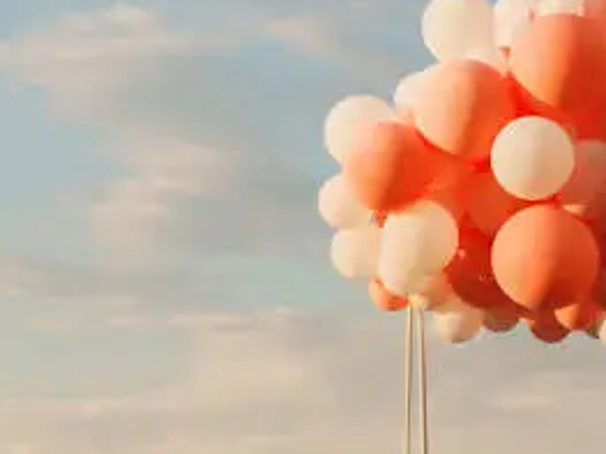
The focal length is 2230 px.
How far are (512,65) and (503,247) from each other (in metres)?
0.99

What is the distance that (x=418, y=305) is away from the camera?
42.0 feet

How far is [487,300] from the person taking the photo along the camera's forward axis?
12663 millimetres

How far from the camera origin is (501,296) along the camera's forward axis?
12677mm

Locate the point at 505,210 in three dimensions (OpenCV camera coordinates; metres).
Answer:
(1.11, -0.09, 12.12)

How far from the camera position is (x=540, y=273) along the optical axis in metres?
11.6

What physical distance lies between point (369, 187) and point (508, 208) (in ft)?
2.51

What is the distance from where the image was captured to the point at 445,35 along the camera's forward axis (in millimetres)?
12823

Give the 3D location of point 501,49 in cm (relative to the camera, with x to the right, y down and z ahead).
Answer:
(112, -101, 1262)

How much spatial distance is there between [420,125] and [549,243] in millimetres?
996

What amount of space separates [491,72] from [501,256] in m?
0.99

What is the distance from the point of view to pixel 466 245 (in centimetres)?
1247

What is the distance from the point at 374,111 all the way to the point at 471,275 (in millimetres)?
1071

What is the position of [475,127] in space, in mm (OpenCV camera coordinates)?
(914, -524, 11770)

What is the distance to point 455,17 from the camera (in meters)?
12.8

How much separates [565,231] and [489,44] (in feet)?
5.16

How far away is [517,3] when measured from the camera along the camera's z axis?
12.7 meters

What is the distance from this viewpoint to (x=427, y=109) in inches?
469
